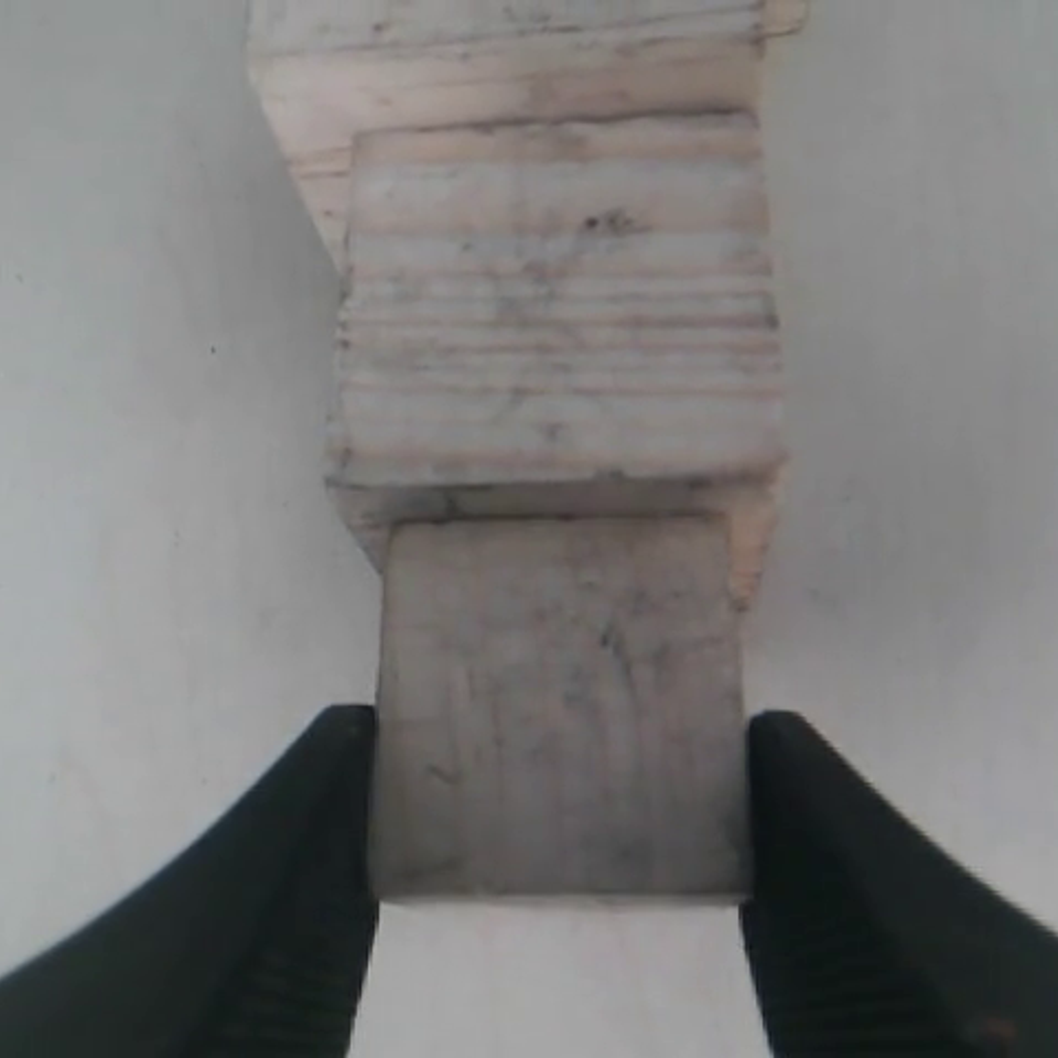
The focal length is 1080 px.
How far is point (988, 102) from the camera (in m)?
0.190
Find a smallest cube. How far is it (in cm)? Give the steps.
Position in the image: (560, 695)
Endpoints: (559, 521), (559, 895)
Size in the image = 895 - 521 = 374 px
Actual size ~ 3.9 cm
Depth = focal length * actual size / size in the image = 1080 * 3.9 / 374 = 11.3 cm
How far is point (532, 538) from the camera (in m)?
0.122
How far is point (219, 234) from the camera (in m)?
0.194
